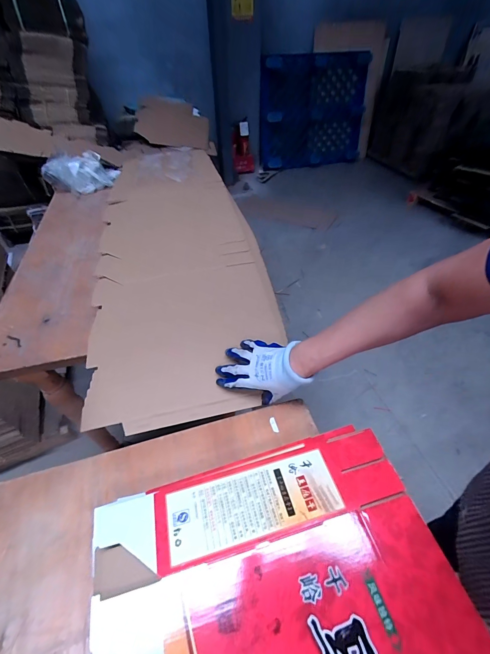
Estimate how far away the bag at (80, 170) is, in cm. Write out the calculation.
Edges: (43, 179), (118, 168)
Real size ~ 31.3 cm
Size in pixels = sqrt((118 - 43)**2 + (179 - 168)**2) = 76 px
Focal length ~ 300 px
Depth = focal length * real size / size in pixels = 300 * 31.3 / 76 = 123.6 cm
